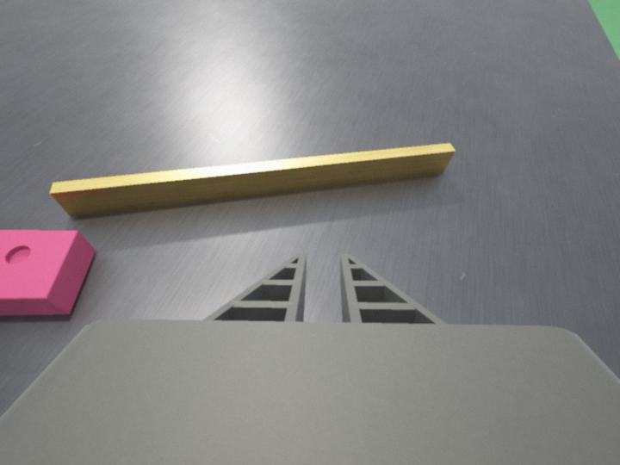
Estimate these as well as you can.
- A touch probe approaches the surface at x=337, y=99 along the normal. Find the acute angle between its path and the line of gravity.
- ~0°
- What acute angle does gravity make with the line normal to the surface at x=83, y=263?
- ~90°
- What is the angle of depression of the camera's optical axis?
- ~54°
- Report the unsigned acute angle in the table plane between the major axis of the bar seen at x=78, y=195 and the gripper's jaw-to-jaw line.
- ~14°
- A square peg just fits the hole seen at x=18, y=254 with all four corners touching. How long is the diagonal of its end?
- ~1.2 centimetres
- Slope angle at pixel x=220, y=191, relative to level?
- ~90°
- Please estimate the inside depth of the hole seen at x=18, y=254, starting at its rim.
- ~0.3 centimetres
